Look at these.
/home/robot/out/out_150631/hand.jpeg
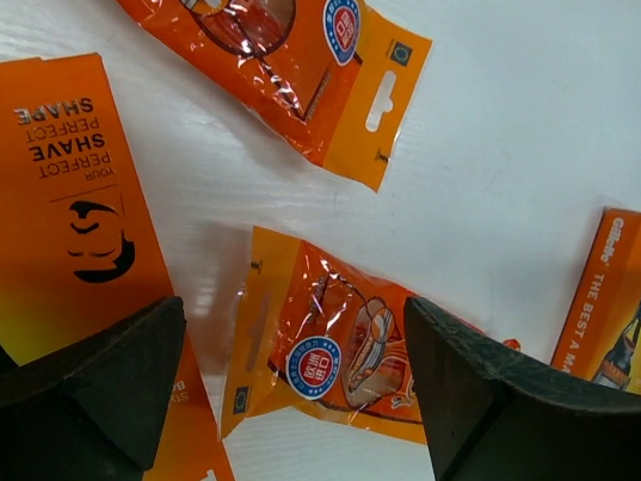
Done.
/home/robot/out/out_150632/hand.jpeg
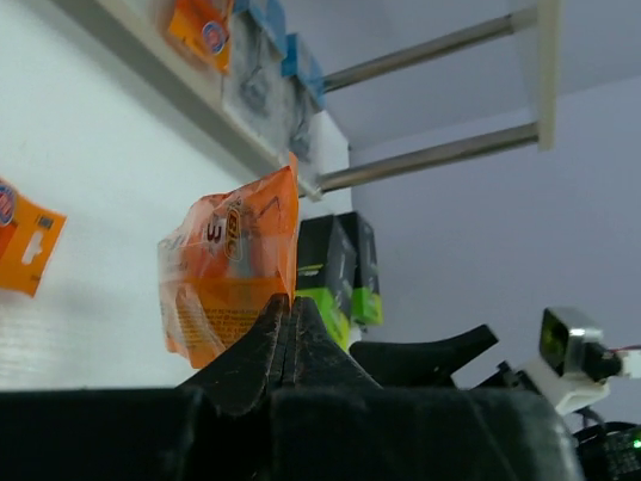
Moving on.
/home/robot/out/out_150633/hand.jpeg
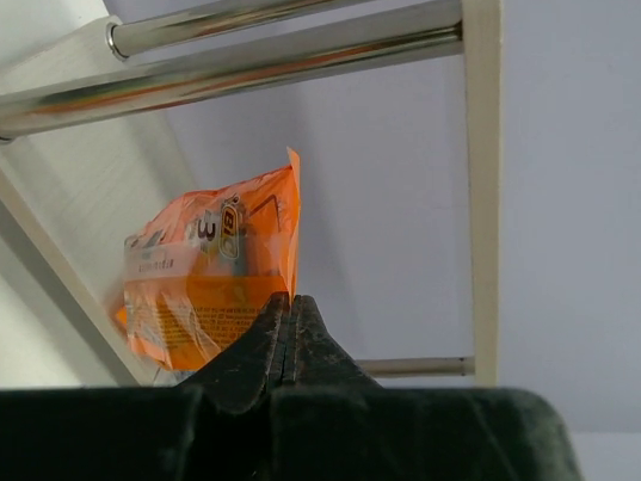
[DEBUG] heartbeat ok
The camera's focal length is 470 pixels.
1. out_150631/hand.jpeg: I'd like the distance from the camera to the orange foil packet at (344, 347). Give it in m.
0.196 m.
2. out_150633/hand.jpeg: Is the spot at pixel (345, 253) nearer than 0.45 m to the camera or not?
No.
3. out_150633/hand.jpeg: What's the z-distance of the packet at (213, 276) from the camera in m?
0.170 m.
